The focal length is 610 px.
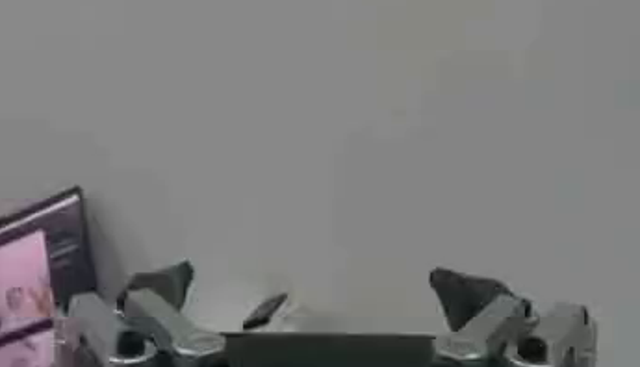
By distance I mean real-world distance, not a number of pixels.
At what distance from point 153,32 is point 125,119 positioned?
12.3 cm

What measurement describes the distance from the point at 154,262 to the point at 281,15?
14.54 inches

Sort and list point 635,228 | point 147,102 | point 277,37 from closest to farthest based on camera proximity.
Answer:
point 635,228 < point 277,37 < point 147,102

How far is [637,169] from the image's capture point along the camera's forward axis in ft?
2.112

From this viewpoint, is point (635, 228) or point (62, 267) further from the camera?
point (62, 267)

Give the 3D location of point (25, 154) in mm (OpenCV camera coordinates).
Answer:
(-427, -41, 858)

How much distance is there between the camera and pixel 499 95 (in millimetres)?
667

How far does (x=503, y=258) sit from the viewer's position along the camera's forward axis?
69.7 cm

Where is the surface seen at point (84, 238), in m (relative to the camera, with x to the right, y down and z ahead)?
(-0.318, 0.073, 0.815)

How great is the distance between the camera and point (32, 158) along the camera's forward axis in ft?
2.806

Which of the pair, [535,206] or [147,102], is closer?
[535,206]

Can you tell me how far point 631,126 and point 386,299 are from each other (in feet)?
1.067

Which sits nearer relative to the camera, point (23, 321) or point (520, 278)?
point (520, 278)

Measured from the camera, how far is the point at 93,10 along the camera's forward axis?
0.789m

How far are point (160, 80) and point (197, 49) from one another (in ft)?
0.222

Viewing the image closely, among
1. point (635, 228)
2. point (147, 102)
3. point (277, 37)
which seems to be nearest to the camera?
point (635, 228)

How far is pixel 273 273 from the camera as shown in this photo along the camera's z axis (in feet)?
2.553

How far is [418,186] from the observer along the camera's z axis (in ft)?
2.326

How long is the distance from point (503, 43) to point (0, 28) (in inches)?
26.90

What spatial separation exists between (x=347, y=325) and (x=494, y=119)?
0.979 feet

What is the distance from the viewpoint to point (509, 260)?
0.696 m

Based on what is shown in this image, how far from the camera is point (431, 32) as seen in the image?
0.674 m

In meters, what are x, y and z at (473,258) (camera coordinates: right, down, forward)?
(0.171, 0.082, 0.706)
